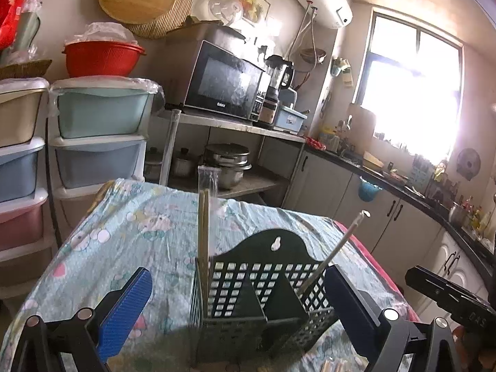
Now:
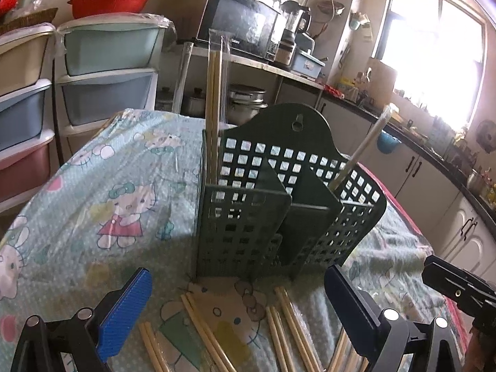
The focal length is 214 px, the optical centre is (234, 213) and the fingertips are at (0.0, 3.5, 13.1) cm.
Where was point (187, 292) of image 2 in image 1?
out of view
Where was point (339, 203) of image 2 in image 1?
[306, 313]
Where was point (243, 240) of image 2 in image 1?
[231, 343]
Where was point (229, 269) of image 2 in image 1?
[221, 357]
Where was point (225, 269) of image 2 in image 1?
[217, 358]
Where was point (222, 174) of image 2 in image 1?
[212, 287]
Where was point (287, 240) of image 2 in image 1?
[266, 335]
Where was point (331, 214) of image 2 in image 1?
[300, 321]
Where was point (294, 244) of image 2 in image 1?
[273, 336]
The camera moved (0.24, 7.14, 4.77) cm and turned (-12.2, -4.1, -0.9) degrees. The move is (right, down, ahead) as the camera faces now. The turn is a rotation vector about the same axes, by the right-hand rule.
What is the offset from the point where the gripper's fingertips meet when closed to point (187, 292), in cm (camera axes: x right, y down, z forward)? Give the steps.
Same point in image 1: out of view, so can't triangulate
Estimated depth ≈ 18.3 cm
Right of the camera ≈ -4.3 cm
Down from the camera ≈ 7.2 cm
Offset = (right, down, depth) - fingertips = (-4.3, 7.2, 18.3) - (0.0, 3.5, 13.1) = (-4.3, 3.7, 5.2) cm
Between the fingers? no
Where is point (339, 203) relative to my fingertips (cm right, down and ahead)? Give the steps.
Same point in image 1: (306, 313)
Lens distortion: too large to triangulate
Estimated depth ≈ 15.8 cm
Right of the camera ≈ 8.5 cm
Down from the camera ≈ -0.8 cm
Offset = (right, down, depth) - fingertips = (8.5, -0.8, 15.8) - (0.0, 3.5, 13.1) = (8.5, -4.3, 2.7) cm
Between the fingers? no
